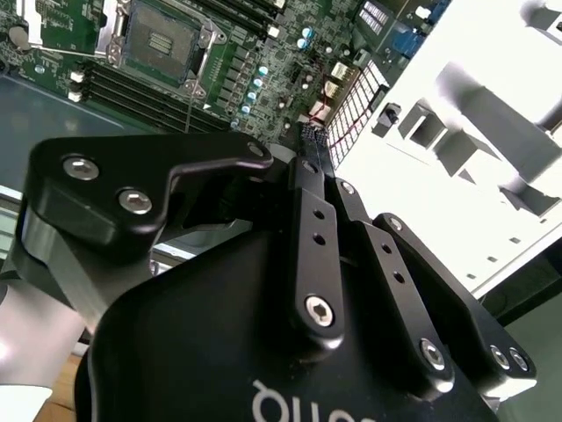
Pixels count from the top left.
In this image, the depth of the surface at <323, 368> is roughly 6.8 cm.
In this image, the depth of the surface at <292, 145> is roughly 16.2 cm.
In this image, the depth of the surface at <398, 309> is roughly 8.0 cm.
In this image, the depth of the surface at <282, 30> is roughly 29.7 cm.
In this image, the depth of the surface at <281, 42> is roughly 30.6 cm.
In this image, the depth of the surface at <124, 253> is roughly 7.3 cm.
